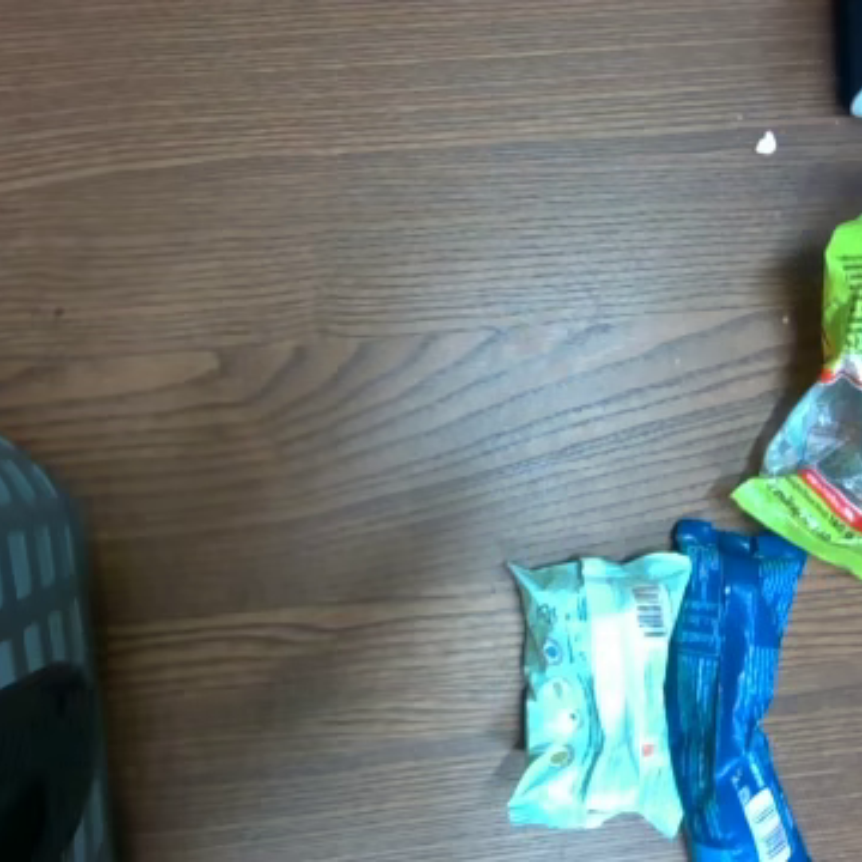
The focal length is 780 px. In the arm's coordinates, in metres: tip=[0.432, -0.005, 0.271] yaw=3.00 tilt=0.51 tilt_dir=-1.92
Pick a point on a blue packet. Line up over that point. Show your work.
Blue packet: at (733, 618)
Spot straight below the gripper: (422, 525)
Offset right in the picture ≈ 0.142 m
Offset up in the picture ≈ -0.040 m
Picture right, in the arm's axes = (cos(yaw), sin(yaw)) = (cos(3.00), sin(3.00)) = (-0.990, 0.141)
Picture up, in the arm's axes = (-sin(yaw), cos(yaw)) = (-0.141, -0.990)
Move = offset right * picture right + offset up * picture up = 0.142 * (-0.990, 0.141) + (-0.040) * (-0.141, -0.990) = (-0.135, 0.060) m
Target = tip + move = (0.432, -0.005) + (-0.135, 0.060) = (0.297, 0.055) m
Distance to move = sqrt((-0.135)^2 + 0.060^2) = 0.148 m
Lined up already (within 0.02 m)? 0.148 >= 0.02, so no
